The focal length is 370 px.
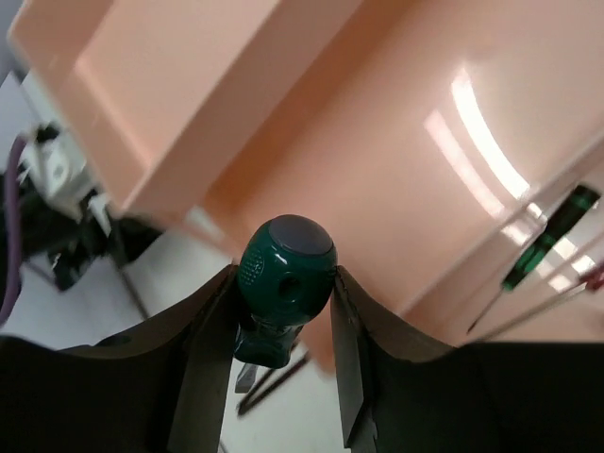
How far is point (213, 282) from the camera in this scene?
0.12 metres

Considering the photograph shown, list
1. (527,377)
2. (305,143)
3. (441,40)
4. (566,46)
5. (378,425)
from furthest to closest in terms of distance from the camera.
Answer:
(305,143) > (441,40) > (566,46) > (378,425) > (527,377)

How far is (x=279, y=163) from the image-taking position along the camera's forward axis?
0.26 meters

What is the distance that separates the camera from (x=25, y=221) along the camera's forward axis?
0.33m

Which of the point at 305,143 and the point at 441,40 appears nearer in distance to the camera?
the point at 441,40

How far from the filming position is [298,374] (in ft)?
1.28

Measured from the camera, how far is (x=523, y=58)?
19.5 cm

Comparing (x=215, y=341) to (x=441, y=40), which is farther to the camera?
(x=441, y=40)

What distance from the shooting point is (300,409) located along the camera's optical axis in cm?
38.6

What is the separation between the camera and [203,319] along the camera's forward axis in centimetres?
9.0

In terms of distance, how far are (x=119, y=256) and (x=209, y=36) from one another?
26.5 centimetres

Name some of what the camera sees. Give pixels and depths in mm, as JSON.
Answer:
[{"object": "stubby green-handled screwdriver", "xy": [284, 280], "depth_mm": 123}]

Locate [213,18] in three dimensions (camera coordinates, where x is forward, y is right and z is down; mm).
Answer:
(212, -51, -124)

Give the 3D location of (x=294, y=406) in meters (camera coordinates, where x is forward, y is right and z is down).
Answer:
(0.389, -0.008, 0.184)

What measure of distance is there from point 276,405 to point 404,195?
0.29 meters

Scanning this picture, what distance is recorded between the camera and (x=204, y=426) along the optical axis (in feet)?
0.28

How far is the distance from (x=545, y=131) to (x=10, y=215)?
0.40m

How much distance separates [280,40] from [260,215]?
0.417 feet
